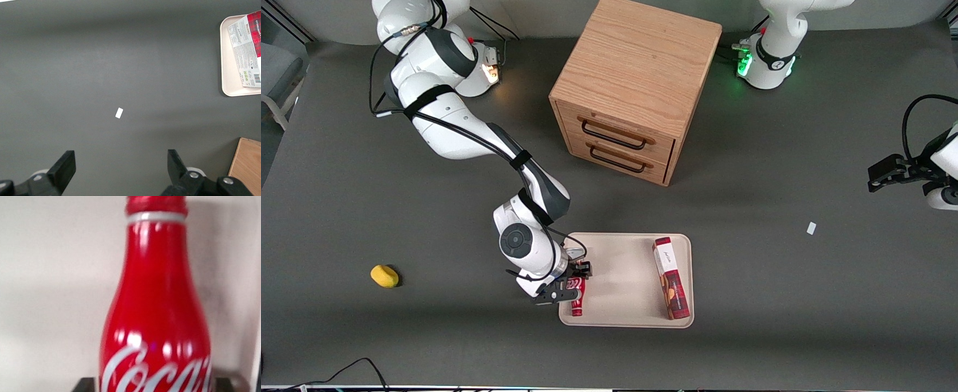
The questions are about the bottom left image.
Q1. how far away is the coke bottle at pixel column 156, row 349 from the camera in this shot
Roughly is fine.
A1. 5 in.

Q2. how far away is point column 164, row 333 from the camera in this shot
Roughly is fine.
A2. 5 in.

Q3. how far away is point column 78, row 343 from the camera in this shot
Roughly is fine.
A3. 8 in.

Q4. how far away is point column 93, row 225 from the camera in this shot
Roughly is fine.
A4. 8 in.

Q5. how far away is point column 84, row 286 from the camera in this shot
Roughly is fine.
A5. 8 in.

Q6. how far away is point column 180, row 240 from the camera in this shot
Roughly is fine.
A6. 5 in.

